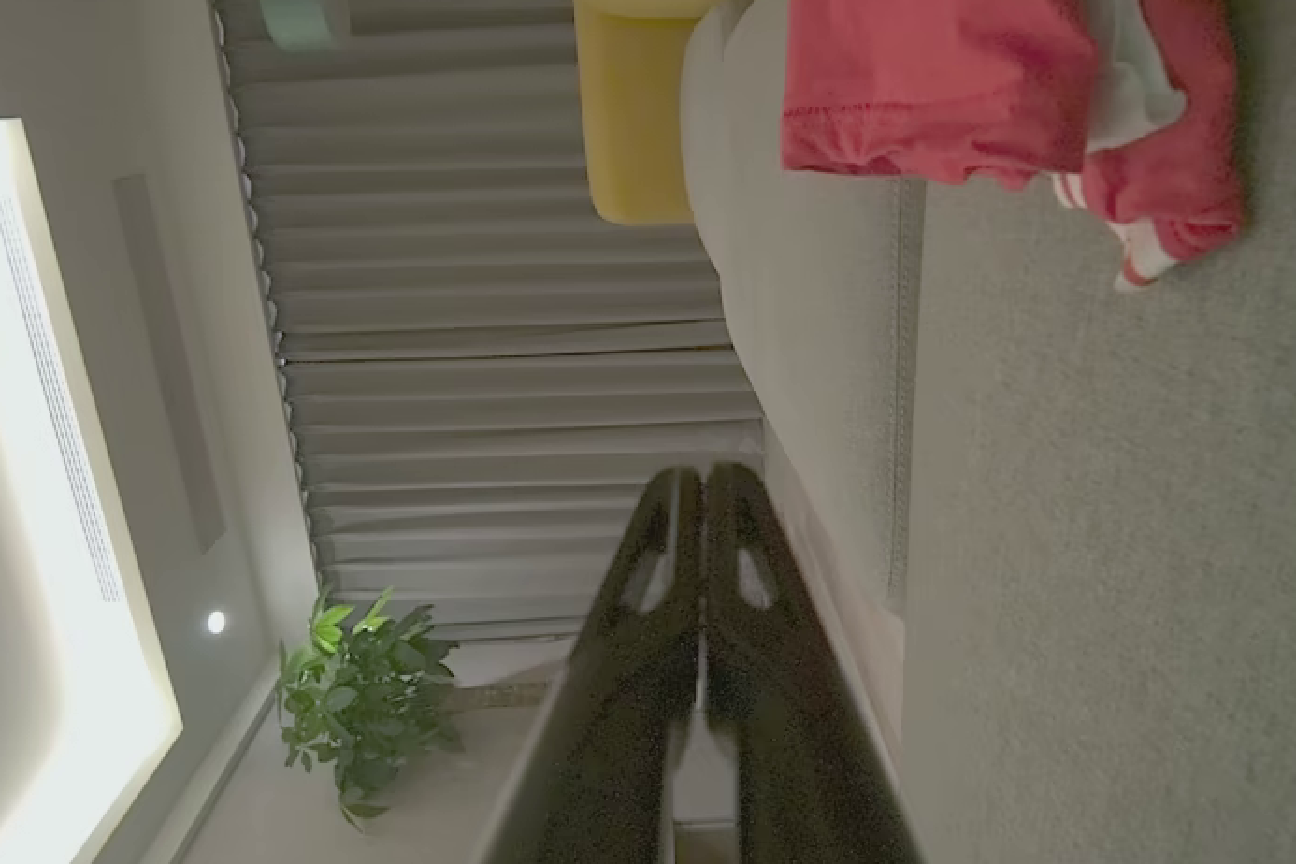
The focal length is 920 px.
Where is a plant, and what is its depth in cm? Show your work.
Pixel: (365, 679)
Opposite edges: (282, 722), (445, 698)
Size in the image = sqrt((445 - 282)^2 + (722 - 698)^2) = 165 px
Actual size ≈ 59.3 cm
Depth = focal length * actual size / size in the image = 920 * 59.3 / 165 = 330.6 cm
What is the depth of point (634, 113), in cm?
270.4
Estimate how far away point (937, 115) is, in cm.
21.2
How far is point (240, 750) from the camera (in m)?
3.614
